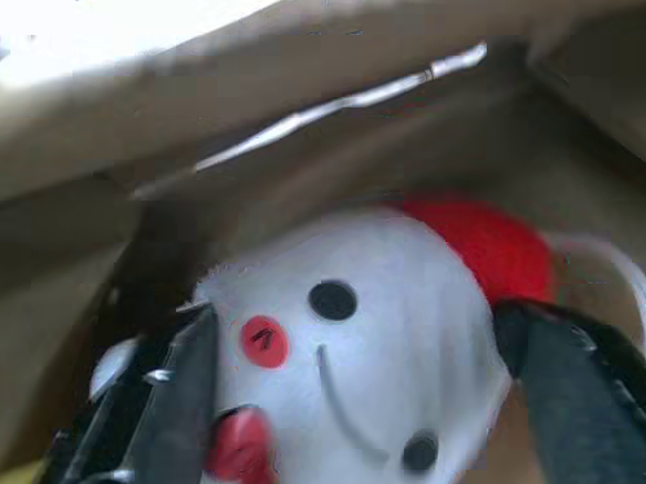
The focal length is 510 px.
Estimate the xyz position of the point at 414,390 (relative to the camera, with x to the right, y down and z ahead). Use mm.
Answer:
(18, 30, 101)

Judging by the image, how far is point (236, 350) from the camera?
0.320 feet

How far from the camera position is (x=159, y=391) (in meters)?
0.070

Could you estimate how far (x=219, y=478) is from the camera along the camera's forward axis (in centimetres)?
9.0

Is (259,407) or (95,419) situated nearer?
(95,419)

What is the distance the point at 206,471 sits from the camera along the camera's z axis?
0.291 feet

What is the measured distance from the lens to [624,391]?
0.228 feet

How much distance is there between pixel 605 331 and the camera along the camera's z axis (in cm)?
8.0

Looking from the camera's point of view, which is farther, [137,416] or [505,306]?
[505,306]

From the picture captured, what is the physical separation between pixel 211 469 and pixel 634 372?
0.070 meters

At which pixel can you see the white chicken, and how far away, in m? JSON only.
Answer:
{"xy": [348, 342], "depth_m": 0.099}

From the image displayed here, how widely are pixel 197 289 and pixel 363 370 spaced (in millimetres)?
40

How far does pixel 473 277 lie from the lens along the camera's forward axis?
0.112 m

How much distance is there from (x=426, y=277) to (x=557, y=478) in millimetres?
44

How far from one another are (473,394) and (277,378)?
43mm

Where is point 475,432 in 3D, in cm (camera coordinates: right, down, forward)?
(3.3, 4.1, 10.8)

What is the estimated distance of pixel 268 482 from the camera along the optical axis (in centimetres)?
9.1

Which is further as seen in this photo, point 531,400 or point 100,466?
point 531,400
